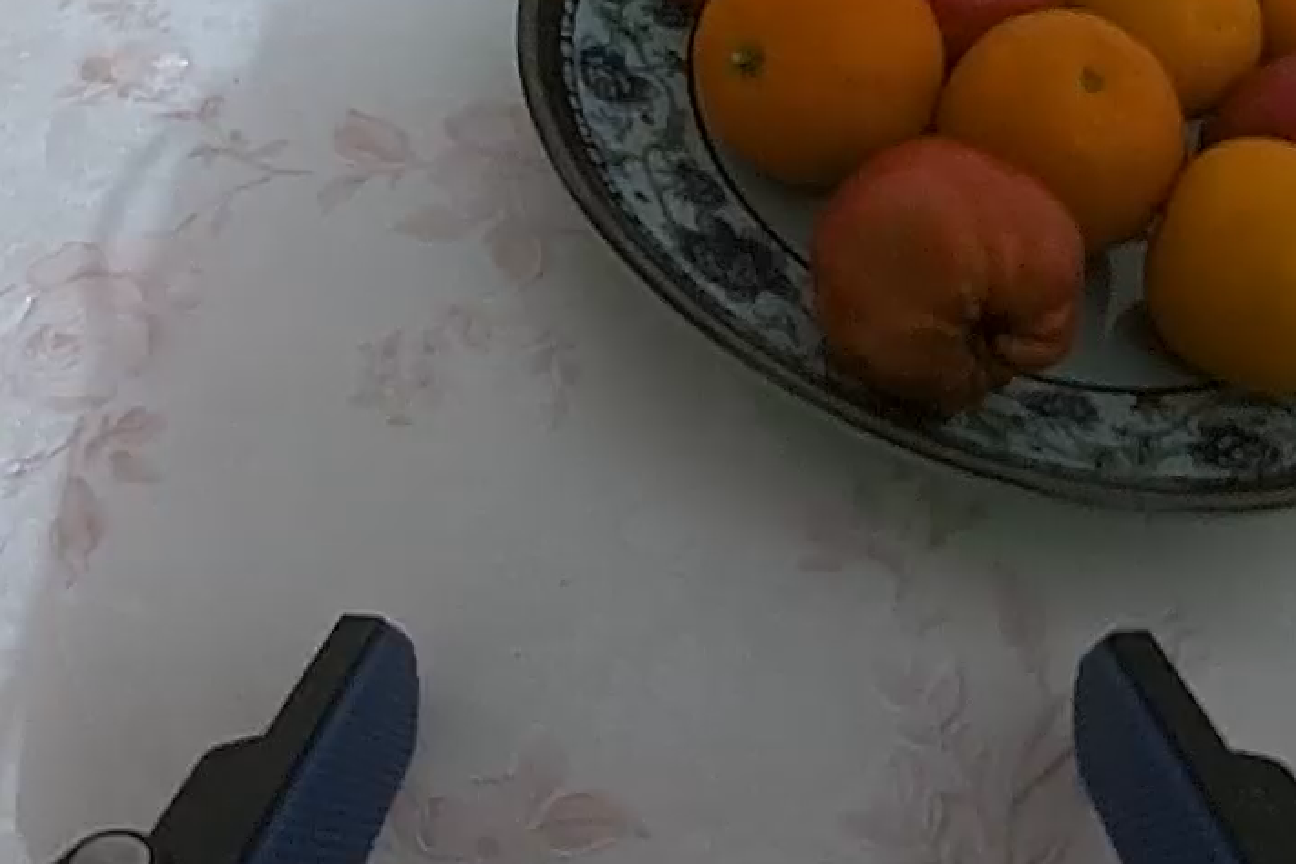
If I push the red apple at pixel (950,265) from its left side, will it move away from the centre or toward the centre of the photo?
Away from the centre
Is there more horizontal room between the red apple and the right edge of the photo than between it and the left edge?
No
